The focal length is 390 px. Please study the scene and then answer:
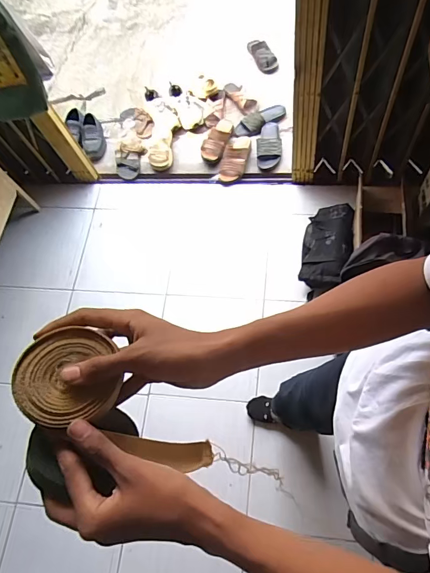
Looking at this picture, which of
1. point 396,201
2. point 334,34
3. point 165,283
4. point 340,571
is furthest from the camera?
point 165,283

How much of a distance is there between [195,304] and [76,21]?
177.7 centimetres

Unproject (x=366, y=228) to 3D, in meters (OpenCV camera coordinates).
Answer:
(0.519, -0.196, 1.286)

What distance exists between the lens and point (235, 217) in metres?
1.624

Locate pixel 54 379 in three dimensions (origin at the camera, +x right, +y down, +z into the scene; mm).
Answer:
(-128, 76, 321)

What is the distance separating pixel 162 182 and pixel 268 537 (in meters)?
1.606

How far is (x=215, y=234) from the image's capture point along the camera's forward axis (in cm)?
161.5

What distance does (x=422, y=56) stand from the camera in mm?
1193

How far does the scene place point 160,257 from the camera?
1602mm

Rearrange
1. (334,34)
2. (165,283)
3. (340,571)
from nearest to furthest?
(340,571) → (334,34) → (165,283)

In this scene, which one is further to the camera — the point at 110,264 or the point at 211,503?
the point at 110,264

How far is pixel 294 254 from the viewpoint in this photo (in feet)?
5.219

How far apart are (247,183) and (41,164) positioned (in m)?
0.863

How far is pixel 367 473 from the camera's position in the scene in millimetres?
426

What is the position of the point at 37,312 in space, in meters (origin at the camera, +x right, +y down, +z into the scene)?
(-0.698, 0.109, 1.604)

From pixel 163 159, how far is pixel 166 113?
0.249m

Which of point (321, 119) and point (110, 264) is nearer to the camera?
point (321, 119)

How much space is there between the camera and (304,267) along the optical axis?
1.439 meters

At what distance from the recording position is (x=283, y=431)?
130.8 cm

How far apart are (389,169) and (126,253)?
1.148m

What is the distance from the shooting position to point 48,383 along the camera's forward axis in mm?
319

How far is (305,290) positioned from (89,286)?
854 mm
